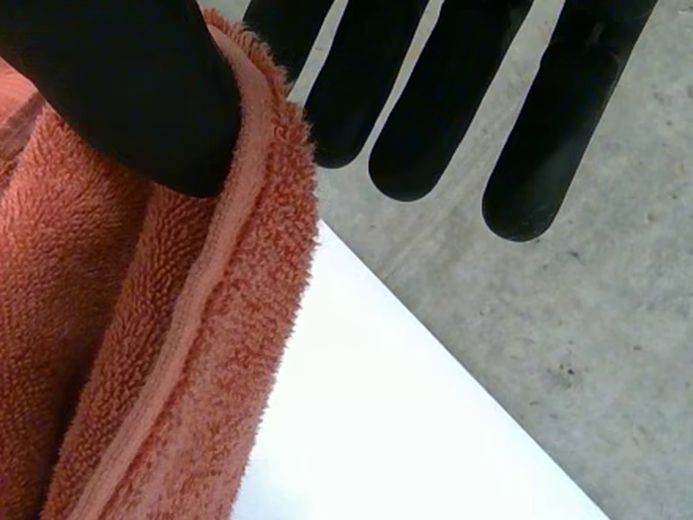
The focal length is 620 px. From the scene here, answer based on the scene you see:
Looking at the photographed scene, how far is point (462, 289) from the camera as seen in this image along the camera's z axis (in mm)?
690

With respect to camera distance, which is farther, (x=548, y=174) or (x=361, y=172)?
(x=361, y=172)

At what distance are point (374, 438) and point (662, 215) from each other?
35.9 centimetres

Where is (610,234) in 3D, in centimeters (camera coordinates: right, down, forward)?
(26.0, -2.6, 62.0)

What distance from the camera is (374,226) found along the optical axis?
0.730 meters

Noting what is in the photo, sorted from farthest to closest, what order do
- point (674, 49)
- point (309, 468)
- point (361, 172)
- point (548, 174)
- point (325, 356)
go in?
point (361, 172)
point (674, 49)
point (325, 356)
point (309, 468)
point (548, 174)

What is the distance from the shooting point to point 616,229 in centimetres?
61.7

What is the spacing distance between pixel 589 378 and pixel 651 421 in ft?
0.215

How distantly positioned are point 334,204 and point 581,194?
0.915 ft

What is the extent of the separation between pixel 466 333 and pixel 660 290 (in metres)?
0.196

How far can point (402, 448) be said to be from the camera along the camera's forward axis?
0.472 metres

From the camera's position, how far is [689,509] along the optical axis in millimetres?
608

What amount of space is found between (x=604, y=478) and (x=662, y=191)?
0.950ft

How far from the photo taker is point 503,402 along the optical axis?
2.228 ft

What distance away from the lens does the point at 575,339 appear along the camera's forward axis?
2.107 feet

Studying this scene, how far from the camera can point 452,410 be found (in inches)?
22.36

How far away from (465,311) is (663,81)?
0.302m

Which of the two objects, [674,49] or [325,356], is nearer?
[325,356]

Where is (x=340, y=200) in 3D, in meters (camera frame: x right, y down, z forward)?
(-0.007, -0.072, 0.746)

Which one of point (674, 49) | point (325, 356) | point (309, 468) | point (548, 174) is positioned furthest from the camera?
point (674, 49)

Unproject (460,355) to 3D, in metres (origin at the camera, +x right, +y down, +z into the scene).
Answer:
(0.125, 0.104, 0.696)

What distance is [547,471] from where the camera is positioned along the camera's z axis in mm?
601
